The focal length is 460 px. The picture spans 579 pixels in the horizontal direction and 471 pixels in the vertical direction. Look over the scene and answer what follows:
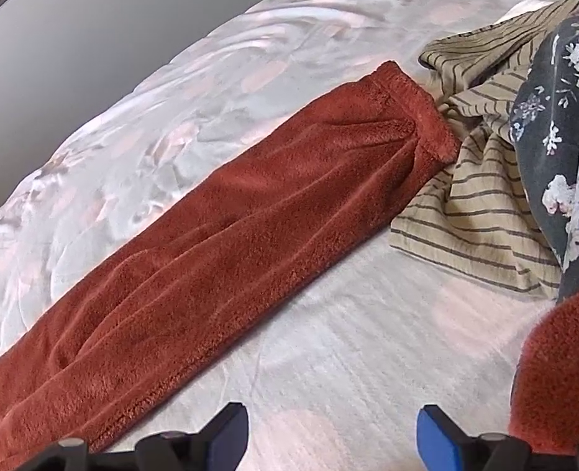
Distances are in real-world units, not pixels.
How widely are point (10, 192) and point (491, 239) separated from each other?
1.875 m

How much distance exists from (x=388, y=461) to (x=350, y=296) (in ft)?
0.373

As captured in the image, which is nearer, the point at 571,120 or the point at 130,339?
the point at 571,120

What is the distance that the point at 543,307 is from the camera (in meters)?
0.228

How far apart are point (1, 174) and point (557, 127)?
1.913m

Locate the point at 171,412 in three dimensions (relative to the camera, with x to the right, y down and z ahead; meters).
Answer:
(-0.087, 0.123, 0.311)

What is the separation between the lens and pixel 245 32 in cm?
86.8

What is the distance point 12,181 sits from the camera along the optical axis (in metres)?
1.633

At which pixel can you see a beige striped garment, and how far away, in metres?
(479, 196), 0.258 metres

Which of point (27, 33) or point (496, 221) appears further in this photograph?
point (27, 33)

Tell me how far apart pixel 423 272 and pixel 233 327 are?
0.132 meters

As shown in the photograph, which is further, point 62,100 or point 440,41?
point 62,100

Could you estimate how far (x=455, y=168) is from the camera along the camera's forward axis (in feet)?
0.968

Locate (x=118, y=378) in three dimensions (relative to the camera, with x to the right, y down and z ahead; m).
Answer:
(-0.134, 0.105, 0.332)

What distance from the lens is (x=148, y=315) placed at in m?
0.347

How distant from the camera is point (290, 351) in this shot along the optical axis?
0.294m

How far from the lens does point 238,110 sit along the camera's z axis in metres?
0.582

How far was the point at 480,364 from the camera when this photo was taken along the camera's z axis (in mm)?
227
